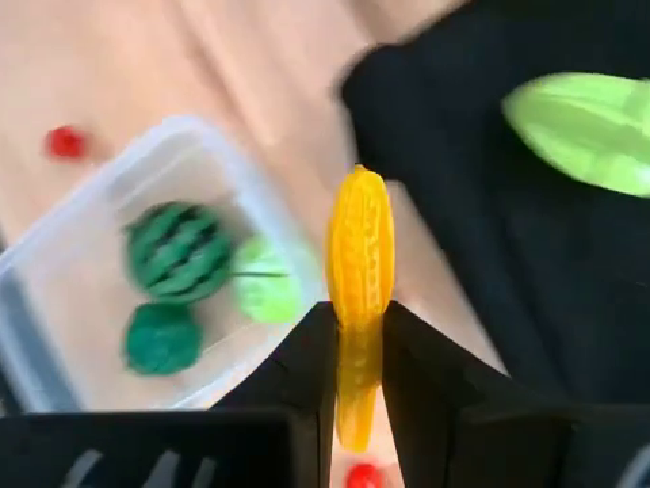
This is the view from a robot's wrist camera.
(1) Find which of the yellow toy corn cob located at 362,231 and the striped green melon located at 178,247 lies farther from the camera.
Solution: The striped green melon
(2) Point 266,289 — depth (cm)?
Solution: 23.5 cm
(3) Please report the distance between the lens and point 536,186. I need it in cm.
Solution: 22.3 cm
